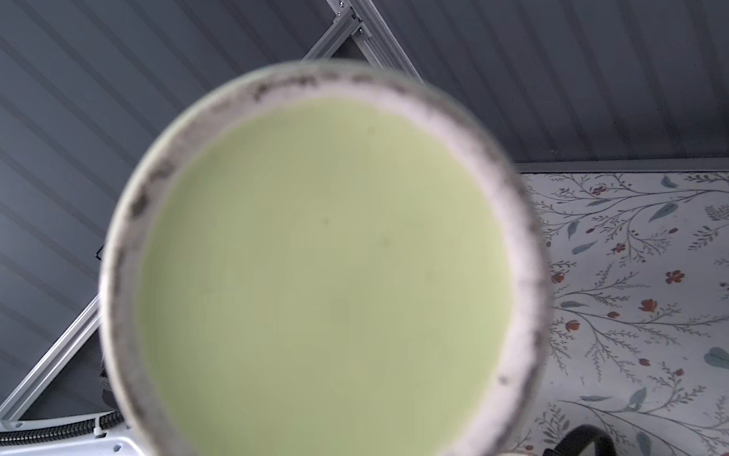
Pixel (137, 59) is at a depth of 22.6 in.
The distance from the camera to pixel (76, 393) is 22.8 in.
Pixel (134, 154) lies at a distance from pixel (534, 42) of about 23.9 in.
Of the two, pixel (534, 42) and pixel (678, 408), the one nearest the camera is pixel (678, 408).
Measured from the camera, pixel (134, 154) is 23.1 in away.
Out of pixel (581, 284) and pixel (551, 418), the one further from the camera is pixel (581, 284).
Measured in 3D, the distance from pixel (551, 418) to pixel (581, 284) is 6.6 in.
